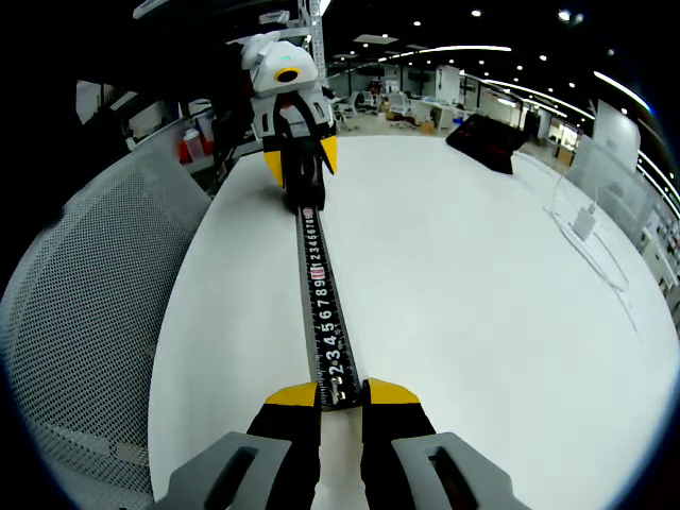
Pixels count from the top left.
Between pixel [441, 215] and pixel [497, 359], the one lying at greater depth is pixel [441, 215].
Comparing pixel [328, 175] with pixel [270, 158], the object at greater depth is pixel [328, 175].
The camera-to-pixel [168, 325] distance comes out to 0.165 m.
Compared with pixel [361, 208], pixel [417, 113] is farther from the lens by 2.839 m.
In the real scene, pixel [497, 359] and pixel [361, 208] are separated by 0.220 m, point to point.
